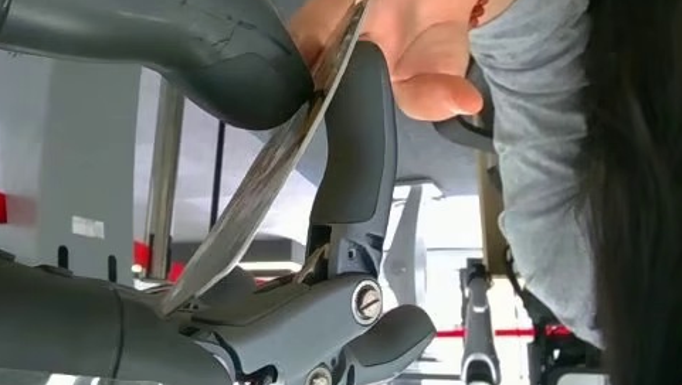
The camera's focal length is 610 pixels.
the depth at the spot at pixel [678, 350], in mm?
I'd estimate 423 millimeters.
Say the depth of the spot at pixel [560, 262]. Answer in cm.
48.5 centimeters.
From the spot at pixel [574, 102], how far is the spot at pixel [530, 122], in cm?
It's about 3.3 centimeters.
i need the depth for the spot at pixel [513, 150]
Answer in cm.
The camera is 48.1 centimeters from the spot at pixel [513, 150].
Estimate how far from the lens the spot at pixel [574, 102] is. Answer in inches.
I'd estimate 17.8 inches.
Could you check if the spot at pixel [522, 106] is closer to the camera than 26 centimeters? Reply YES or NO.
NO
